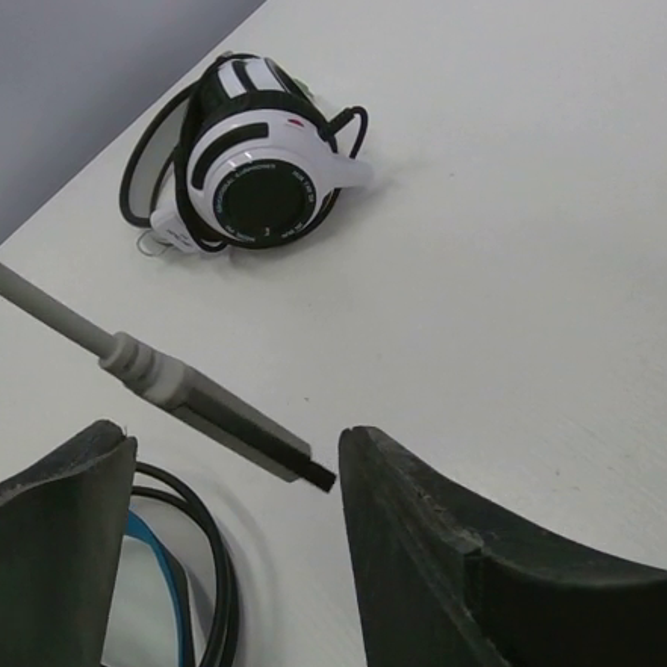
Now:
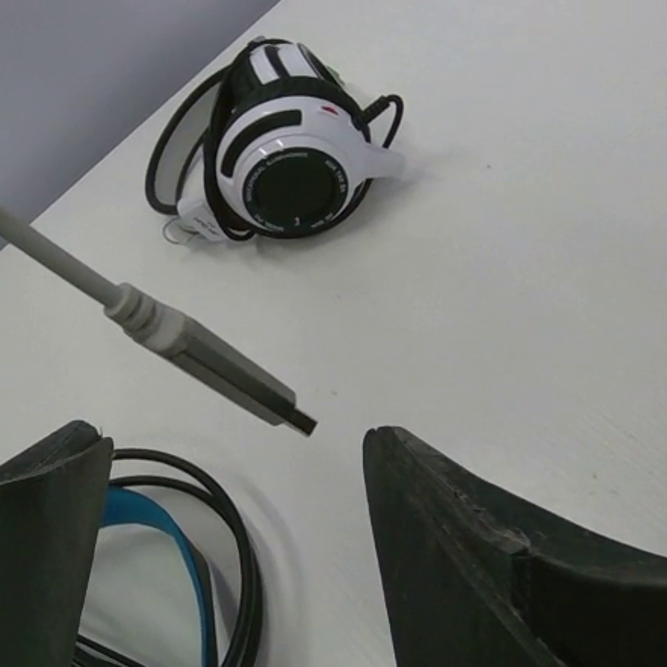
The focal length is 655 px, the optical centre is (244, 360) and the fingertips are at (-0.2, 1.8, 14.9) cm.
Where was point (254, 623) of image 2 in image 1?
[230, 626]
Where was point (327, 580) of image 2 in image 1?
[301, 580]
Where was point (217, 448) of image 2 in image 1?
[190, 455]
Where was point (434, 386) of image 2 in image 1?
[404, 389]
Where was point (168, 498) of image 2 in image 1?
[144, 507]
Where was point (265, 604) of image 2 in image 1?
[241, 606]
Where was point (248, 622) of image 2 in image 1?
[224, 625]
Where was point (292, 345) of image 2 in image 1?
[265, 354]
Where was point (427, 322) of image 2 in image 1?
[395, 327]
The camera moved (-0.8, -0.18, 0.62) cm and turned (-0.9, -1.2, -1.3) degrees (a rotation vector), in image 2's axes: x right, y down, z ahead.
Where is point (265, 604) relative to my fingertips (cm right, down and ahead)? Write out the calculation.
Match in image 1: (241, 606)
Lens distortion: small
Without the rotation = (241, 606) rotated by (0.9, 1.2, 1.3) degrees = (249, 594)
Disparity in x = 249 − 265 = -16 px
Pixels from centre = 249 − 244 = 5 px
Depth = (focal length × move right − pixels from centre × move ahead) / disparity = (655 × (-0.8) − 5 × 0.62) / (-16) = (-524 − 3.1) / (-16) = -527.1 / (-16) = 32.9 cm
Right of the camera = (x − centre x) × depth / focal length = (265 − 244) × 32.9 / 655 = 1.1 cm
Down from the camera = (y − centre y) × depth / focal length = (604 − 360) × 32.9 / 655 = 12.3 cm
From the fingertips = (right, down, depth) − fingertips = (1.1, 12.3, 32.9) − (-0.2, 1.8, 14.9) = (1.3, 10.5, 18.0) cm
Would closing now pinch that exact spot? no
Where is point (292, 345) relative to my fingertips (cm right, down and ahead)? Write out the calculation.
Match in image 1: (265, 354)
Lens distortion: small
Without the rotation = (265, 354) rotated by (0.9, 1.2, 1.3) degrees = (279, 344)
Disparity in x = 279 − 292 = -13 px
Pixels from centre = 279 − 244 = 35 px
Depth = (focal length × move right − pixels from centre × move ahead) / disparity = (655 × (-0.8) − 35 × 0.62) / (-13) = (-524 − 21.7) / (-13) = -545.7 / (-13) = 42.0 cm
Right of the camera = (x − centre x) × depth / focal length = (292 − 244) × 42.0 / 655 = 3.1 cm
Down from the camera = (y − centre y) × depth / focal length = (345 − 360) × 42.0 / 655 = -1.0 cm
From the fingertips = (right, down, depth) − fingertips = (3.1, -1.0, 42.0) − (-0.2, 1.8, 14.9) = (3.3, -2.8, 27.1) cm
Would closing now pinch that exact spot? no
